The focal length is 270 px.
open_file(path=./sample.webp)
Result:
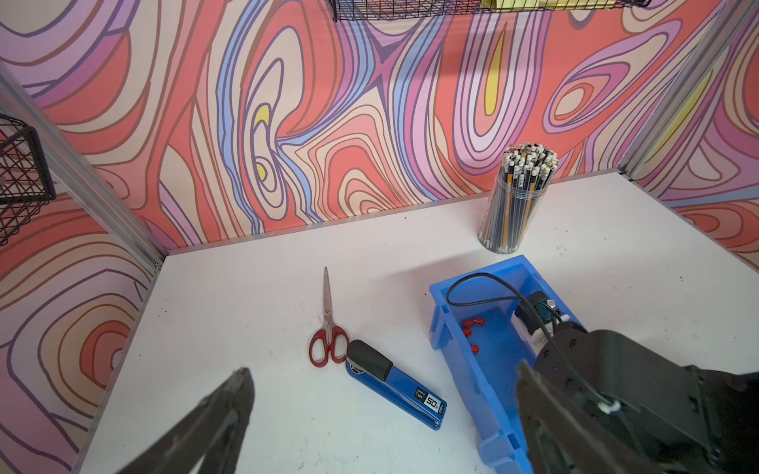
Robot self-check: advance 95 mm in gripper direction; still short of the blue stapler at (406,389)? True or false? true
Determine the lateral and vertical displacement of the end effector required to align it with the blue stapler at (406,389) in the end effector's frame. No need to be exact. right by 34 mm and down by 237 mm
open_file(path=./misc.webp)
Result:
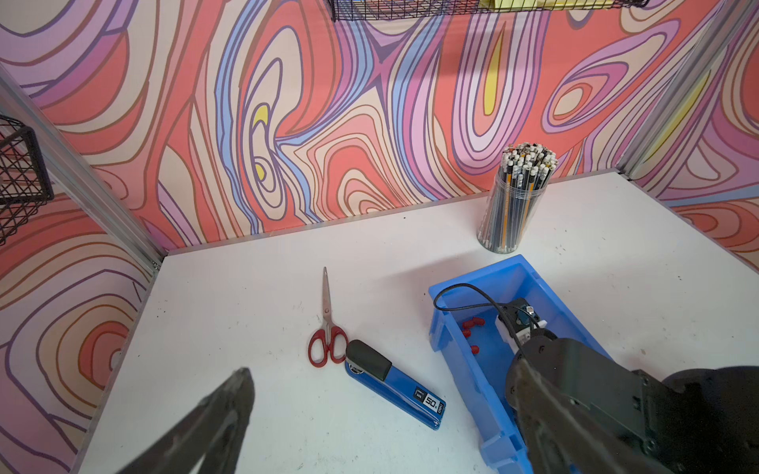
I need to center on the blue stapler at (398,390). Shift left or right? right
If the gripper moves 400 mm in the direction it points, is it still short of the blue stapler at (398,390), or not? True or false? false
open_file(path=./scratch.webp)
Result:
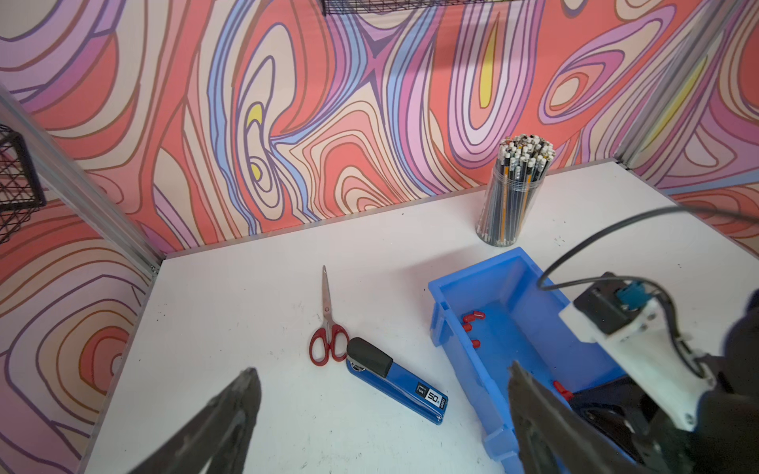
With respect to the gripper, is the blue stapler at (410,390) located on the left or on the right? right
